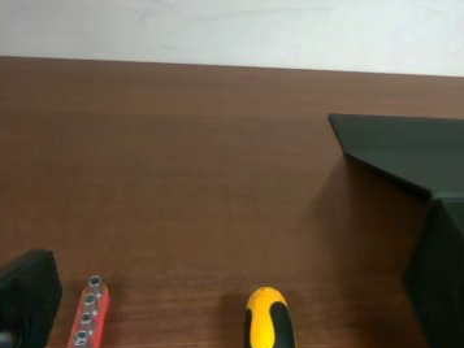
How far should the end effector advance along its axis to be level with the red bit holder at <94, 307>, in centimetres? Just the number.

10.7

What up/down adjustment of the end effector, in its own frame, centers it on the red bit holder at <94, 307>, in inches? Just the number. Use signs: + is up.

-5.5

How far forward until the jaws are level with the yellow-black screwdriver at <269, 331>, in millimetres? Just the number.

88

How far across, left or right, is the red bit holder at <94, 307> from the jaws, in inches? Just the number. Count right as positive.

-4.0

